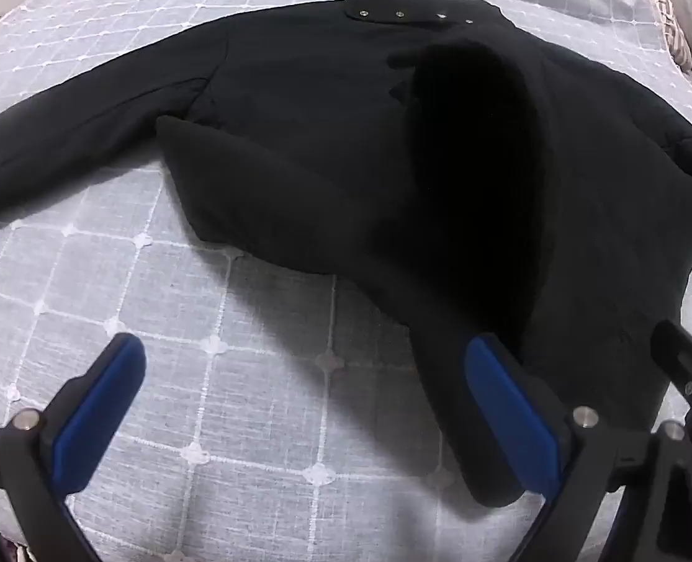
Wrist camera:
Q: Pixel column 200, row 407 and pixel column 465, row 311: distance? Give it in centimeters.
A: 16.5
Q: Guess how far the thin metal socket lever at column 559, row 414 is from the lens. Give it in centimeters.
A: not in view
Q: Locate a light blue checked bedspread and estimate the distance from the camera (centimeters).
A: column 208, row 311, 24.8cm
Q: Give me the depth of pixel column 258, row 533. Give it in centimeters.
A: 18.5
